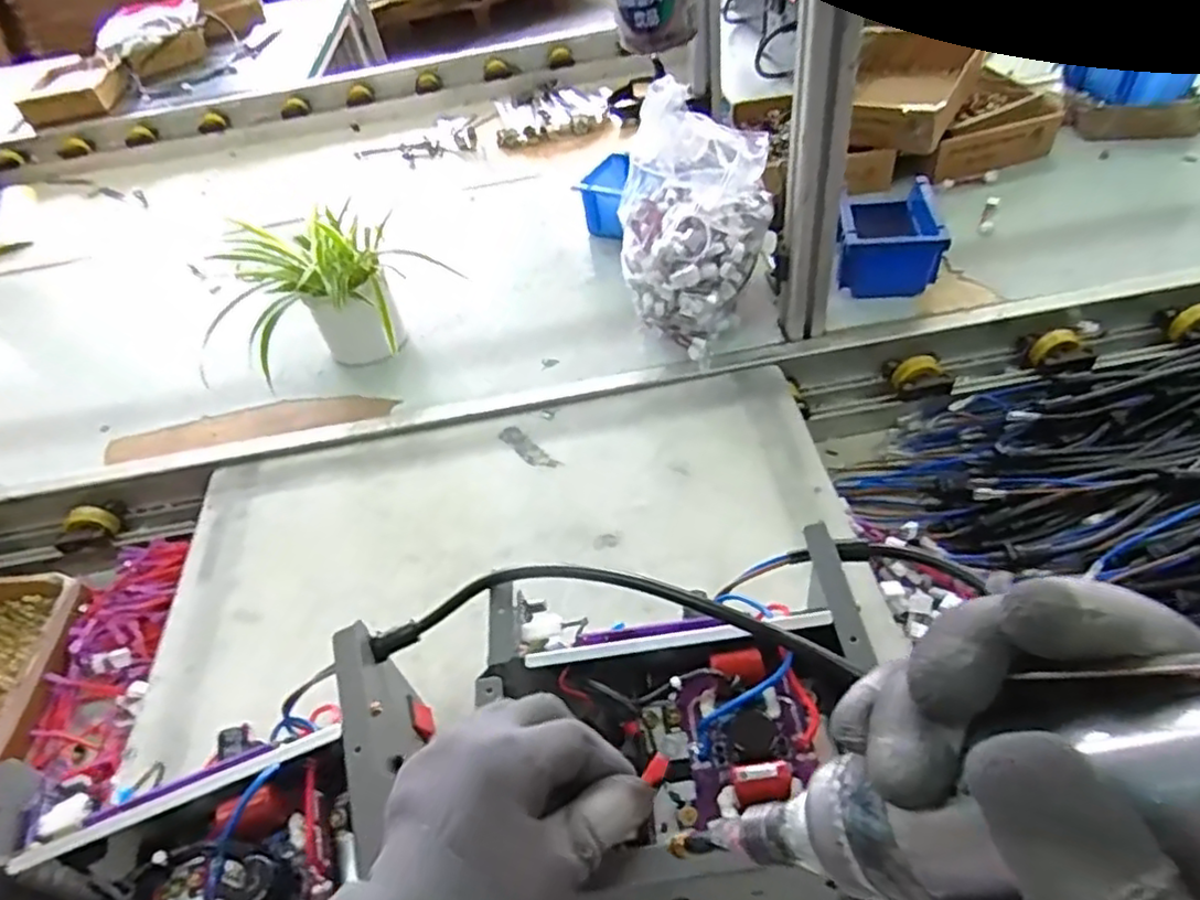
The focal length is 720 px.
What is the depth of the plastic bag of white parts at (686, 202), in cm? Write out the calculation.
Opposite edges: (760, 131), (690, 358)
True size ~ 24.8 cm
Size in pixels = sqrt((760 - 690)**2 + (358 - 131)**2) = 238 px
Depth = focal length * true size / size in pixels = 720 * 24.8 / 238 = 75.0 cm
